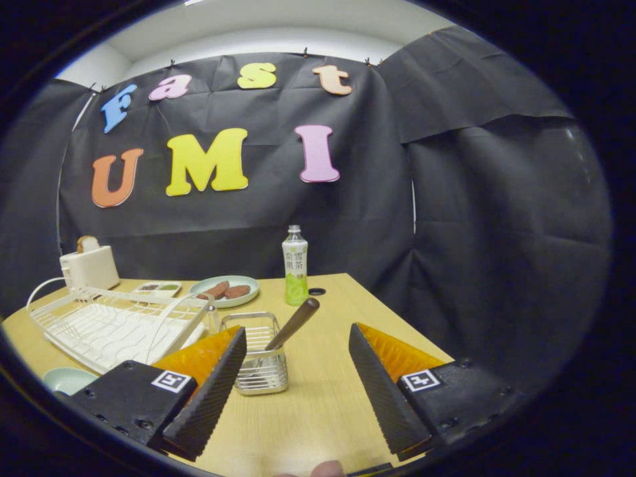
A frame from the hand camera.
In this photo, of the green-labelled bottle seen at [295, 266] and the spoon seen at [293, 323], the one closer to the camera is the spoon.
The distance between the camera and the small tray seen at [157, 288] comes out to 523 mm.
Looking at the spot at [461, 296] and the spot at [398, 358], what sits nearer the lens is the spot at [398, 358].
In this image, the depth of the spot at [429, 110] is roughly 650 mm.
